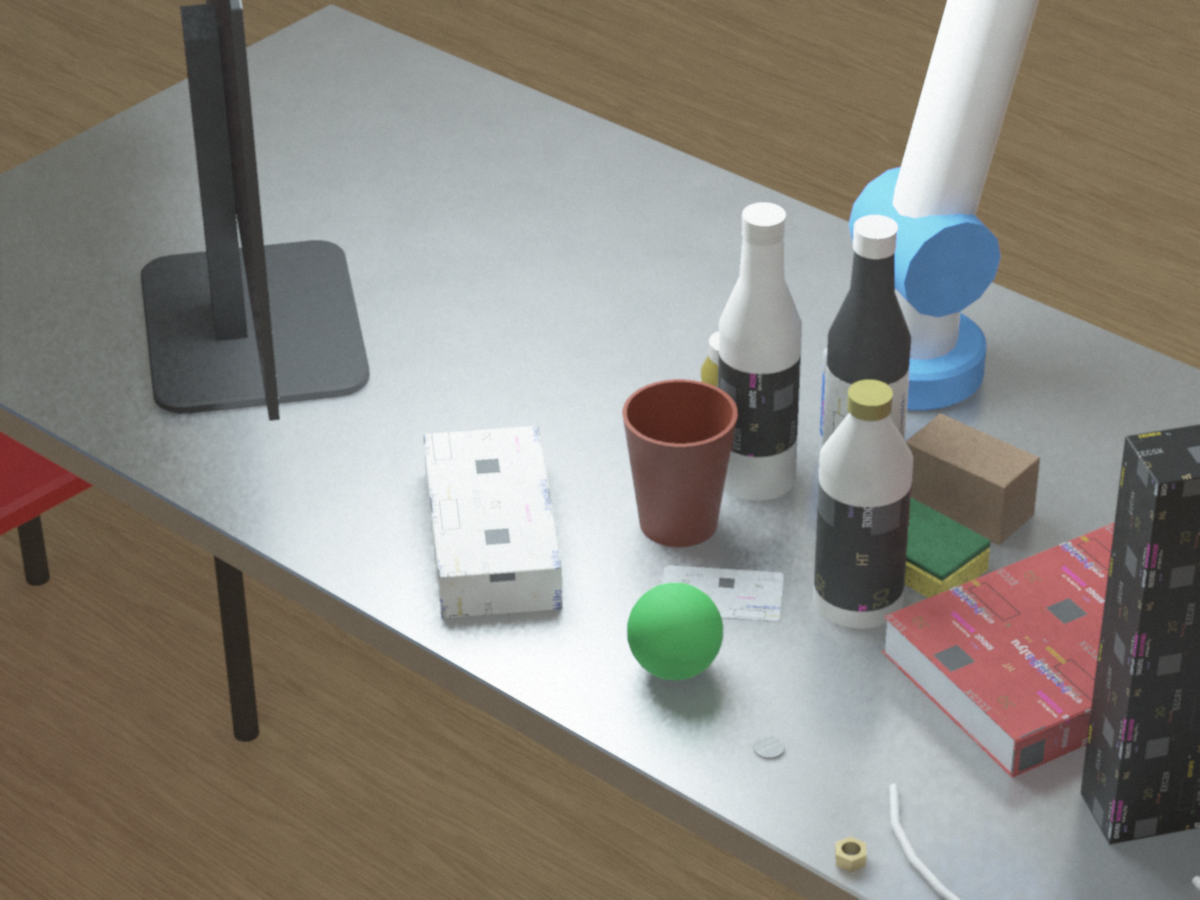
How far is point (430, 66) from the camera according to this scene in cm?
266.7

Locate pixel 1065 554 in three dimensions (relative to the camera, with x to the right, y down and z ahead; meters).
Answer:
(0.329, 0.074, 2.026)

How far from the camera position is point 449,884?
9.606ft

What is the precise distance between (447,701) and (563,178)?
83.8cm

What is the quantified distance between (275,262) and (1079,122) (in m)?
2.043

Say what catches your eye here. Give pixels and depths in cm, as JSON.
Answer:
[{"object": "box", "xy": [973, 478], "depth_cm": 207.0}, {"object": "bottle", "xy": [863, 513], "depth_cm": 195.3}]

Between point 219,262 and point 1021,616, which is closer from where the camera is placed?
point 1021,616

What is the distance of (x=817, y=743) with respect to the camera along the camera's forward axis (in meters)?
1.918

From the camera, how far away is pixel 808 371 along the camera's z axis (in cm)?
226.6

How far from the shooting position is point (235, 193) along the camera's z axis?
2.225 meters

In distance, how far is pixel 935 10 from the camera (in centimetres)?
443.2

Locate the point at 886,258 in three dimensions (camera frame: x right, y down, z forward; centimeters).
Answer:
(20.0, -13.4, 200.5)

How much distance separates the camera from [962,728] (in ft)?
6.324

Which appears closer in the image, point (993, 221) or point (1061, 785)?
point (1061, 785)

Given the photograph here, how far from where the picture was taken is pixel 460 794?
3035mm

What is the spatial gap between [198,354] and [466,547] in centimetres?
36.2

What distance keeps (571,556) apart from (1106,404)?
1.486 feet

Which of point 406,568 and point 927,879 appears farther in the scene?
point 406,568
